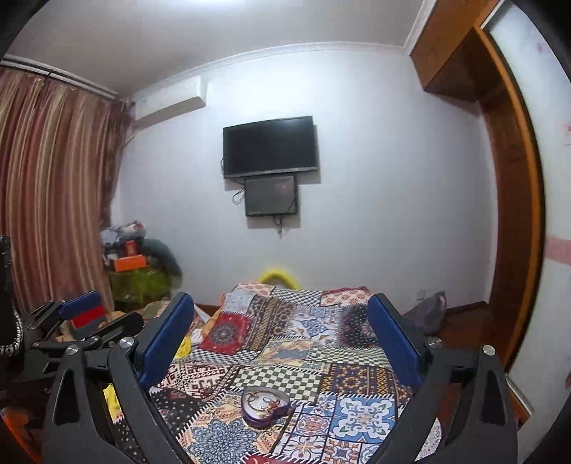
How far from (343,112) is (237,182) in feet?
3.402

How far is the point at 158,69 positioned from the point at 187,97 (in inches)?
24.61

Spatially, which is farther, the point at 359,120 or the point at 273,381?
the point at 359,120

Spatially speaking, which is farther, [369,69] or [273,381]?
[369,69]

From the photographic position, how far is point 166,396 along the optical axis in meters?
0.349

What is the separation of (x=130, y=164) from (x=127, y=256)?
111.6 centimetres

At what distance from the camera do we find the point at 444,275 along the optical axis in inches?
58.59

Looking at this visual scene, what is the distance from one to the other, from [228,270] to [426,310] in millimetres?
1645

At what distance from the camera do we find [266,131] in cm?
157.2

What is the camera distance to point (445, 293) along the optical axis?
1501mm

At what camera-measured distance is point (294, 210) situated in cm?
160.2

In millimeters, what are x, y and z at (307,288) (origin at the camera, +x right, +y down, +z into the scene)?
(229, 423, 1726)

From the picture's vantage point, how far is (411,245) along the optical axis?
152.6cm

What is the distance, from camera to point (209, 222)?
1.808 m

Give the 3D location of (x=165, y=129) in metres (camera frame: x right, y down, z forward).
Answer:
(-1.124, -1.061, 1.810)

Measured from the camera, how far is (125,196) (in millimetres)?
1958

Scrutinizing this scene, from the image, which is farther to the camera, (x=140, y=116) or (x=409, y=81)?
(x=140, y=116)

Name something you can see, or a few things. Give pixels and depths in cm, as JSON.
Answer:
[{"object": "bedspread", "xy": [286, 343], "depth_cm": 71.6}]
